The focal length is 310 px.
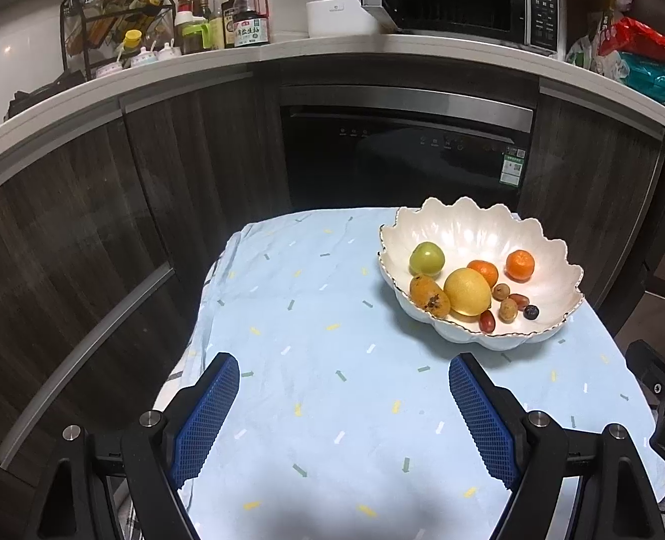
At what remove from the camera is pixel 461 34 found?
56.9cm

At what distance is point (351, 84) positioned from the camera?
590mm

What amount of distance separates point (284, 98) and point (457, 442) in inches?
30.23

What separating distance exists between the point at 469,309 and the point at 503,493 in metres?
0.21

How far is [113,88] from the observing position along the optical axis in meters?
0.33

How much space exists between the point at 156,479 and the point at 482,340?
0.30m

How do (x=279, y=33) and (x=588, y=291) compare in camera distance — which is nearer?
(x=588, y=291)

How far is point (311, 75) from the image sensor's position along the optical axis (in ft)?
2.00

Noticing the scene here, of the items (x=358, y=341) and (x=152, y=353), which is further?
(x=152, y=353)

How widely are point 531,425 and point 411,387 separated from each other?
24.4cm

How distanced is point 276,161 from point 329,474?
2.454 feet

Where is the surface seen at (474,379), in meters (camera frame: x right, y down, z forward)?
(0.047, 0.037, 0.091)

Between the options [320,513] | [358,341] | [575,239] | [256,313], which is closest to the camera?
[320,513]

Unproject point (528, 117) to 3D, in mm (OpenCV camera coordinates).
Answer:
(378, -301, 459)

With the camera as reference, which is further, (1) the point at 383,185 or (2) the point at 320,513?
(1) the point at 383,185

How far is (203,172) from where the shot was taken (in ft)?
1.97

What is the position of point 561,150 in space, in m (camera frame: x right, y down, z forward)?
(0.460, -0.244, 0.462)

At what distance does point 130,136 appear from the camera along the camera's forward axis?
0.41m

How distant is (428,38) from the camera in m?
0.44

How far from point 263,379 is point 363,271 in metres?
0.21

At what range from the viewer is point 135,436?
2.41 inches

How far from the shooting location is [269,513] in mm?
198

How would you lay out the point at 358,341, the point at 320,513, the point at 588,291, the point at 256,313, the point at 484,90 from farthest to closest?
1. the point at 588,291
2. the point at 484,90
3. the point at 256,313
4. the point at 358,341
5. the point at 320,513
